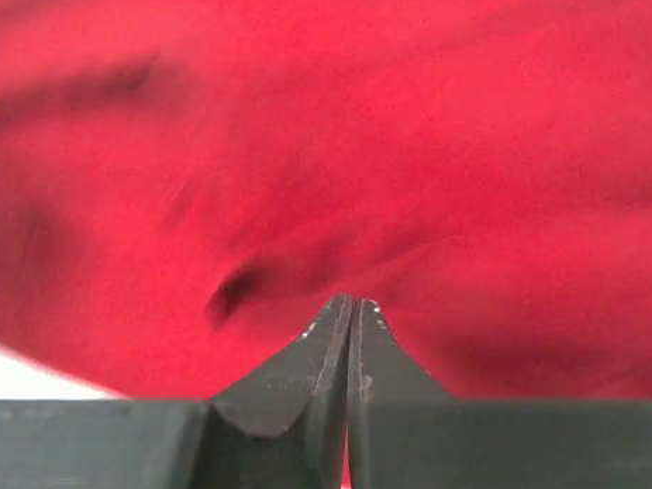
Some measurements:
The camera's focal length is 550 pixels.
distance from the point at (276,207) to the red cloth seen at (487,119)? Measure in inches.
3.7 in
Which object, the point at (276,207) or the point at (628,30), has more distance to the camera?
the point at (276,207)
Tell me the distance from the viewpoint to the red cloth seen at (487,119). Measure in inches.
7.4 in
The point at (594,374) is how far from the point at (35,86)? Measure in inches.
11.9 in
